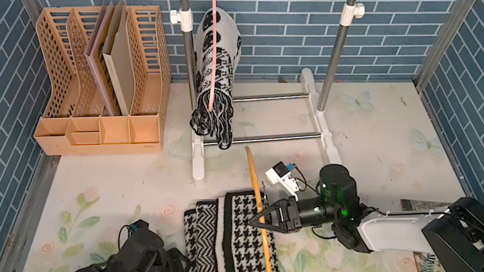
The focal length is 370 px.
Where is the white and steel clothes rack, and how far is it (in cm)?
(325, 134), 105.2 cm
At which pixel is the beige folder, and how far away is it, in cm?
(118, 61), 89.6 cm
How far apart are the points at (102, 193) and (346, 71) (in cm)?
85.3
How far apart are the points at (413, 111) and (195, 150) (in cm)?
69.7
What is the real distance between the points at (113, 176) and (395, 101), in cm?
90.3
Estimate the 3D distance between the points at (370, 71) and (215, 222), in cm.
75.1
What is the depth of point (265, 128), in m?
1.11
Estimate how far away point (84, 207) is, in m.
0.95
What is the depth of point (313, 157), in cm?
105.2
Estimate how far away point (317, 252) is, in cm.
87.8
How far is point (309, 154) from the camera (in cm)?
105.6
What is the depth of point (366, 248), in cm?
67.4
